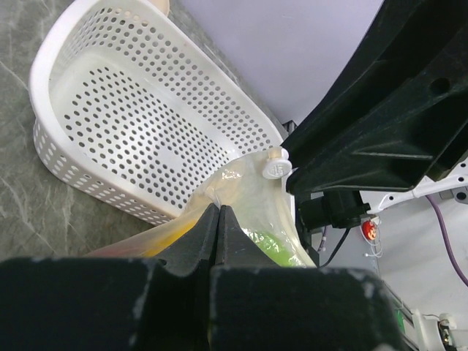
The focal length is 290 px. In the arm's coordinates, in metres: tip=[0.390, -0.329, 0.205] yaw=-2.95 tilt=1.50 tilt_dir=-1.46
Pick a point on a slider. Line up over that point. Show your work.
Slider: pixel (277, 164)
Where the gripper would land: (77, 273)
Gap right in the image ~ 0.015 m
Gap up in the image ~ 0.025 m
Image right, in the arm's axes = (cos(yaw), sin(yaw)) = (cos(-2.95), sin(-2.95)) = (-0.982, -0.190)
Image up, in the arm's axes = (-sin(yaw), cos(yaw)) = (0.190, -0.982)
Move = gap right * image right + gap up * image up = 0.015 * (-0.982, -0.190) + 0.025 * (0.190, -0.982) = (-0.010, -0.027) m
Goal = tip + move = (0.390, -0.329) + (-0.010, -0.027) = (0.380, -0.356) m
Length of the move = sqrt((-0.010)**2 + (-0.027)**2) = 0.029 m
Already lined up (within 0.02 m)? 0.029 >= 0.02, so no
